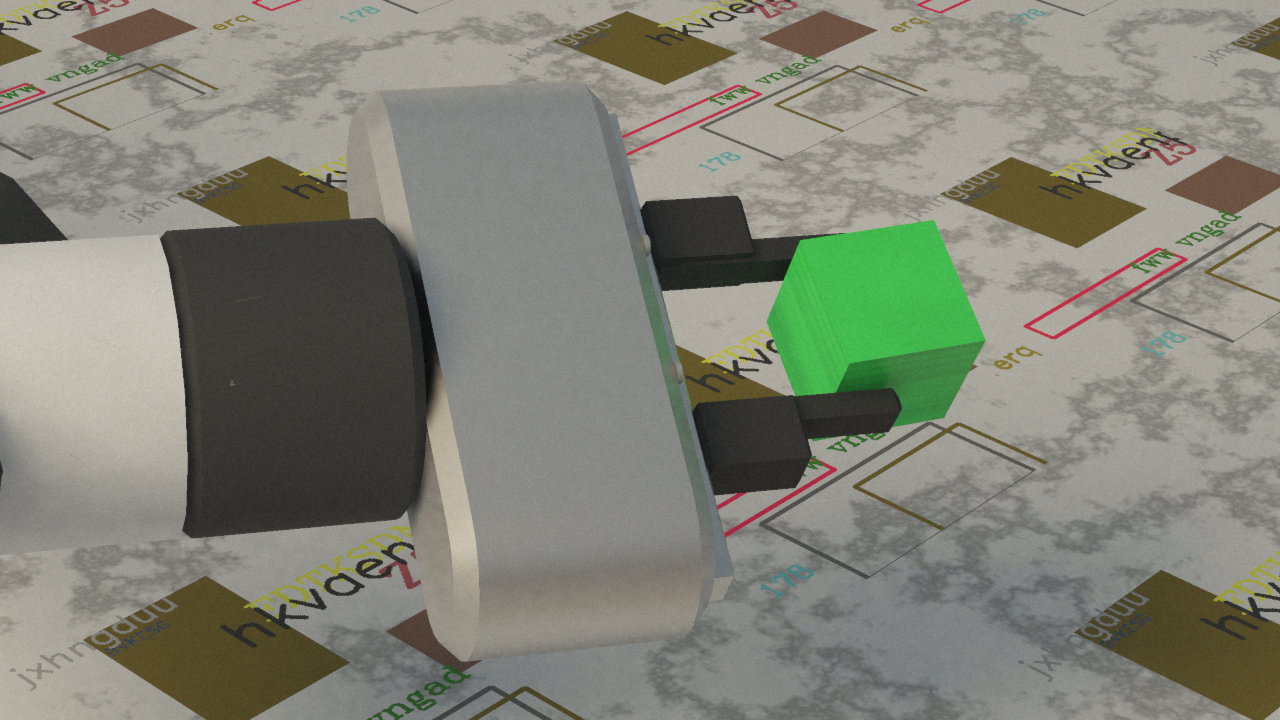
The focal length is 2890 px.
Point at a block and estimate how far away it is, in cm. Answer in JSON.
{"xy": [877, 319], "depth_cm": 65.0}
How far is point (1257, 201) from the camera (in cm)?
105.7
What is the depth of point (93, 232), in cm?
101.4
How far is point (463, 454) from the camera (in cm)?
60.3
